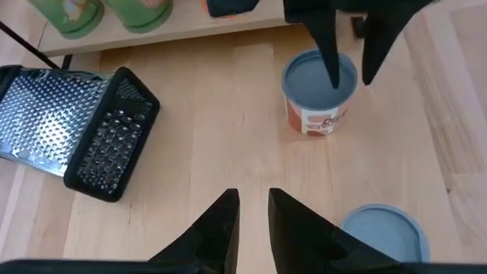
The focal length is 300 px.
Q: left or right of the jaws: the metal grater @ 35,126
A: left
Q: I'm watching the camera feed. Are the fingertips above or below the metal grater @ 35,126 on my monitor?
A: below
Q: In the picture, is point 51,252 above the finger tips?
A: no
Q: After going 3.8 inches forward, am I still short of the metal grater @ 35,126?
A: yes
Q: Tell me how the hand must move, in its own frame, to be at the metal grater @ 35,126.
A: 8.1 inches to the left; 1.1 inches down; 7.7 inches forward
